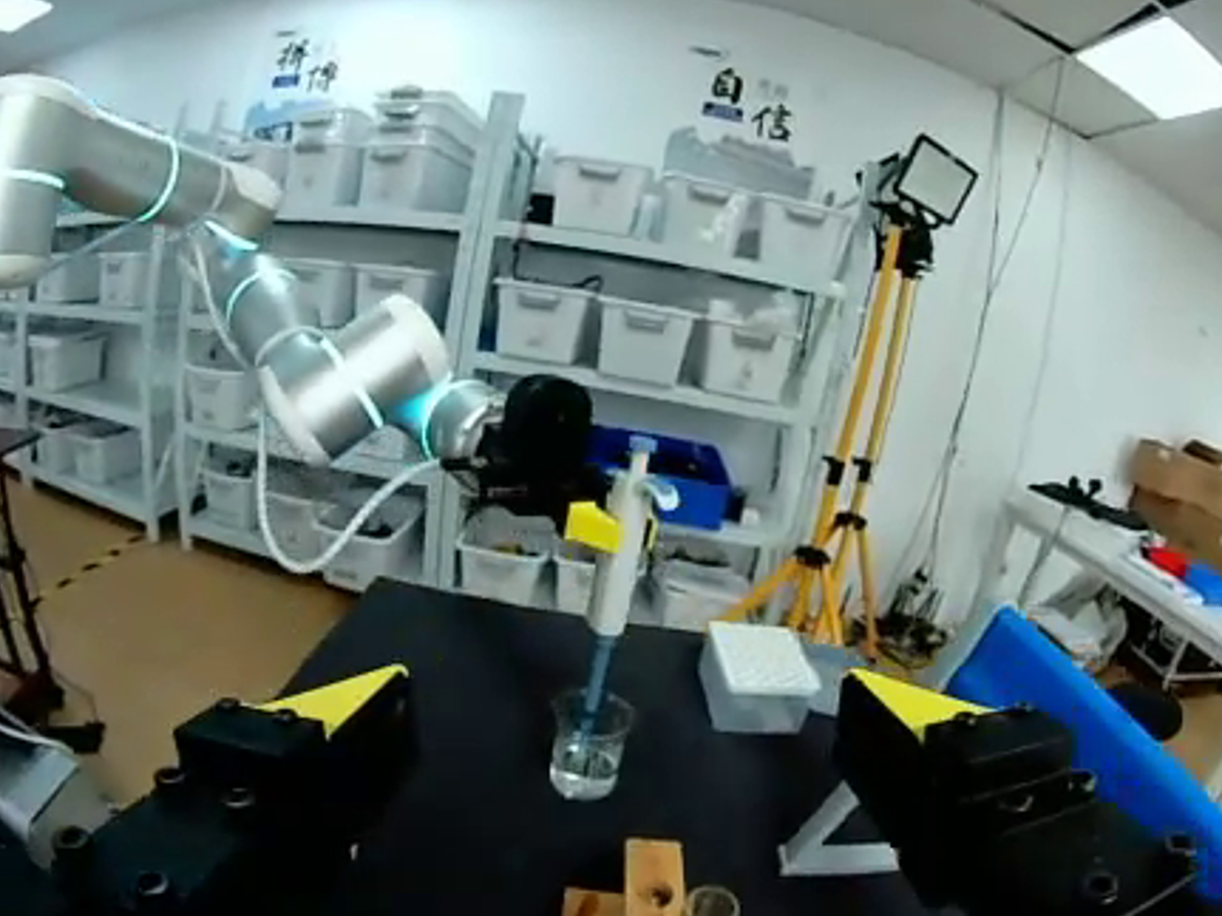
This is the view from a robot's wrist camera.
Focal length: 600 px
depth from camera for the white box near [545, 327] 68.7 in or so.
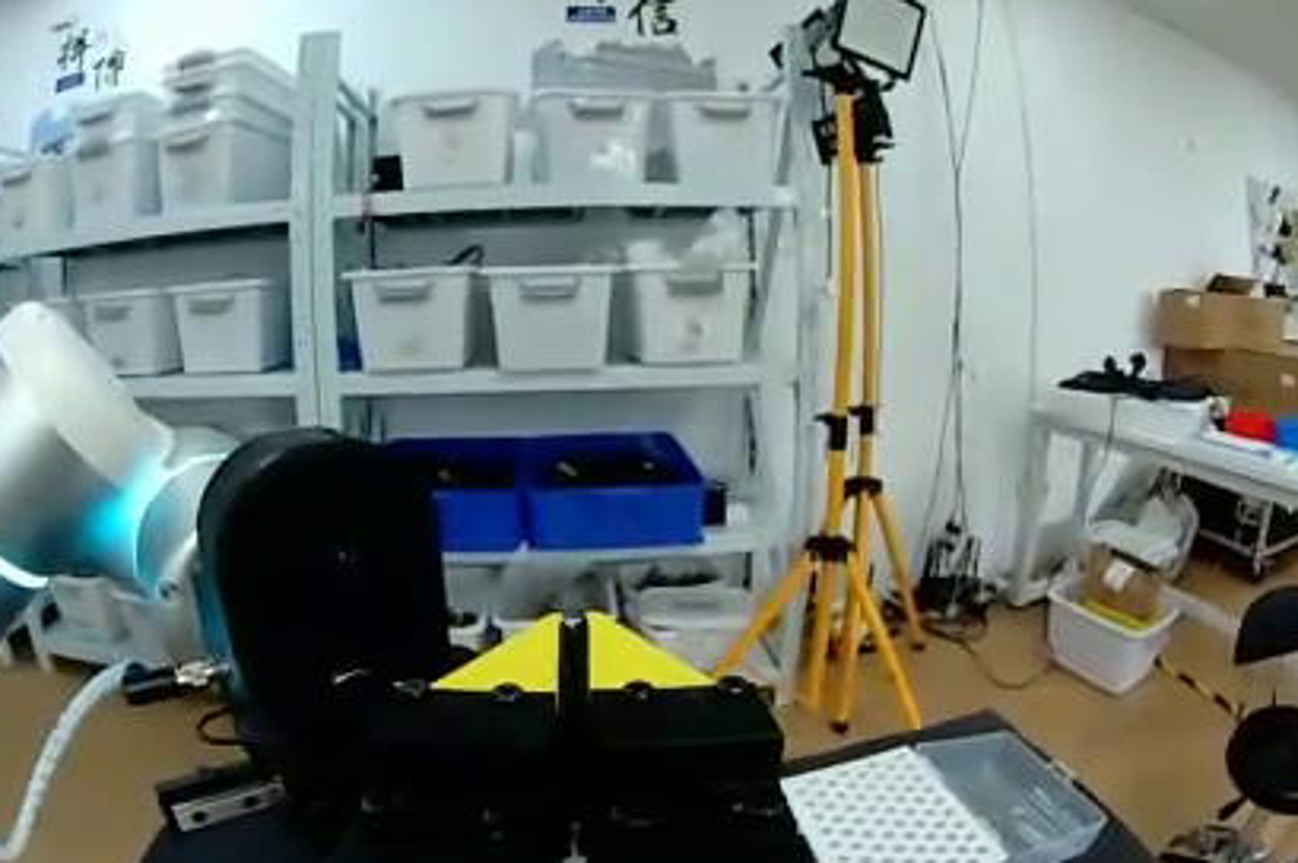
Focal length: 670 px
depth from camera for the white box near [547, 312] 56.8 in or so.
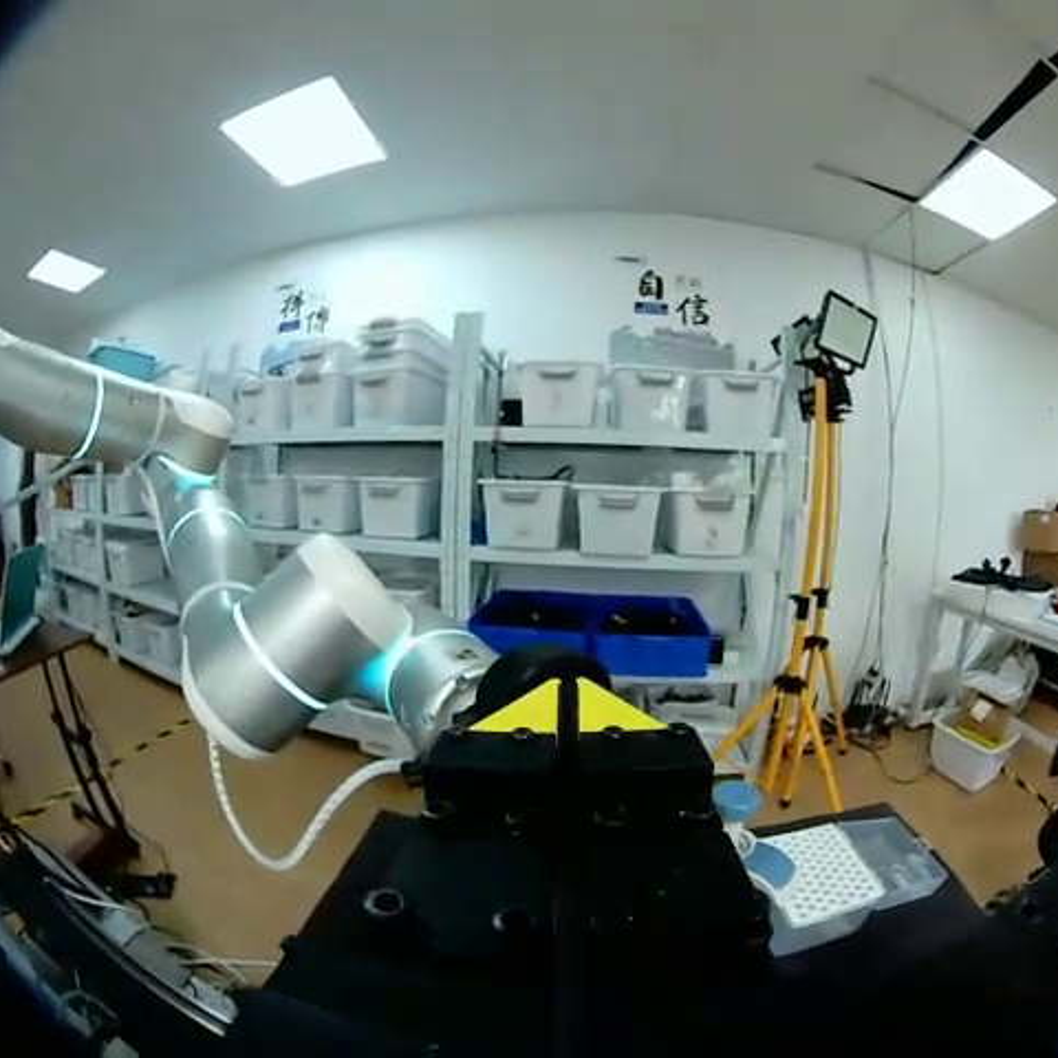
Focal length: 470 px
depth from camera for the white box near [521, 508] 60.3 in or so.
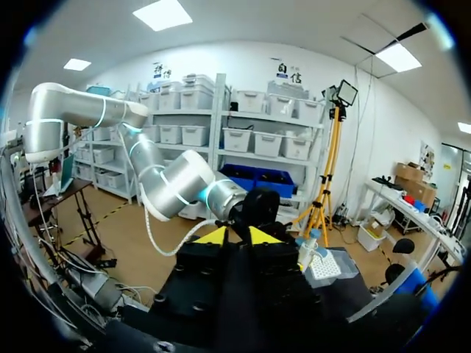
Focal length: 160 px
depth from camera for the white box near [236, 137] 60.6 in or so.
